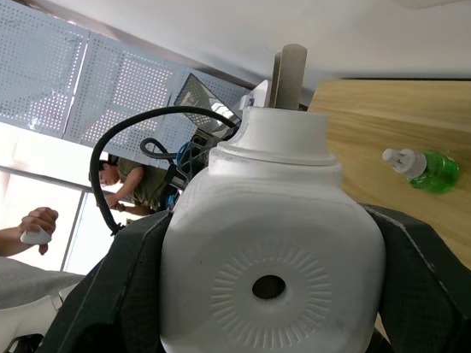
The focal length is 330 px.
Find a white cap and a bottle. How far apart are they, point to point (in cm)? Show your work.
White cap: at (408, 161), depth ~ 34.3 cm
Bottle: at (430, 171), depth ~ 35.1 cm
Offset across the image ~ 2.9 cm
Depth offset = 35.1 - 34.3 = 0.8 cm
Straight-line distance = sqrt(offset across the image**2 + depth offset**2) = sqrt(2.9**2 + 0.8**2) = 3.0 cm
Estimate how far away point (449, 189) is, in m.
0.36
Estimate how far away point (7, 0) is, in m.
1.09
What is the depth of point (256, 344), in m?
0.08
